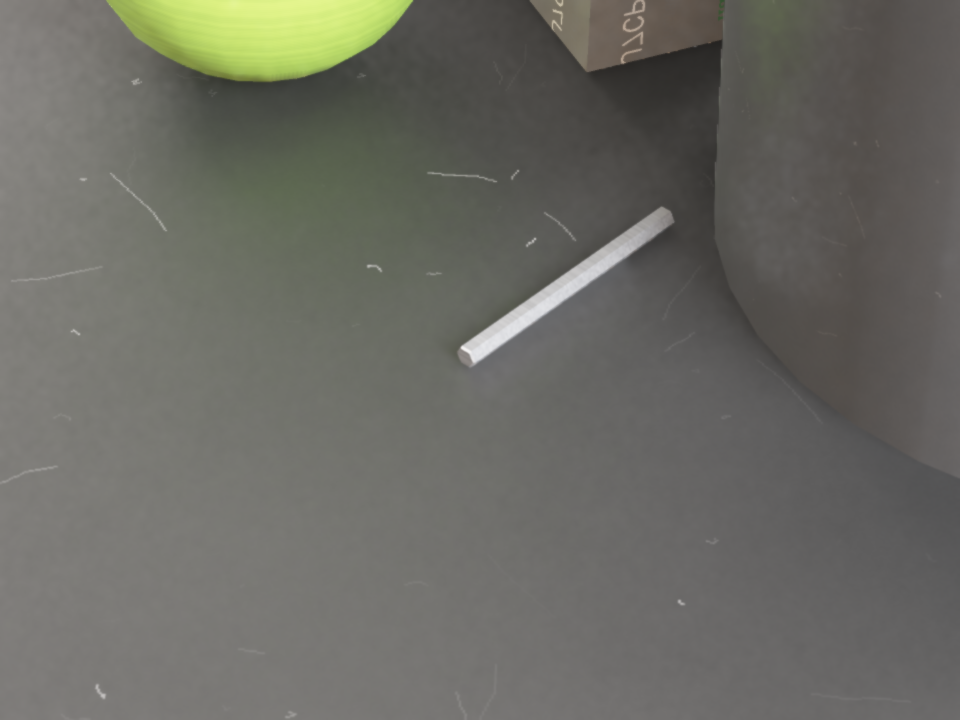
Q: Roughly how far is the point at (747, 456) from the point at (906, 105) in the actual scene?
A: 8.8 cm.
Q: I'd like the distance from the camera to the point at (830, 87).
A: 67.5 cm.
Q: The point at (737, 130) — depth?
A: 72.5 cm.
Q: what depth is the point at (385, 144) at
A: 78.7 cm.
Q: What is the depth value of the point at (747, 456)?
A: 70.9 cm.
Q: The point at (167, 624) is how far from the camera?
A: 66.7 cm.
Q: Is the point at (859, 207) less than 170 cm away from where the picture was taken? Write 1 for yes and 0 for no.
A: 1
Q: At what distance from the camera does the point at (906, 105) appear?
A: 65.9 cm.
